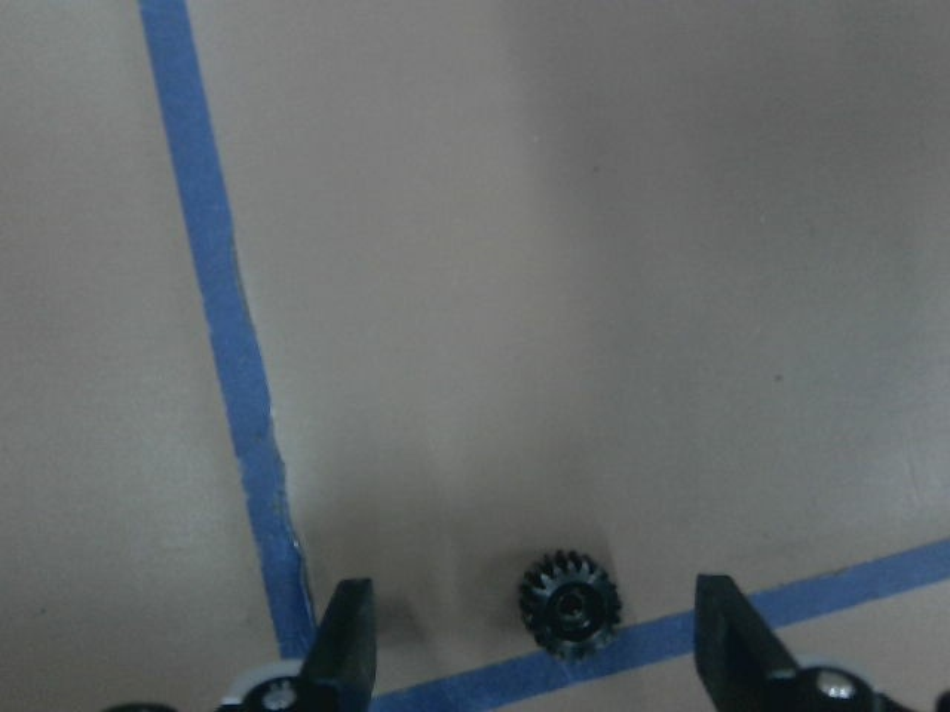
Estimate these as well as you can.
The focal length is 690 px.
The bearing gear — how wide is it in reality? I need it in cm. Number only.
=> 2.1
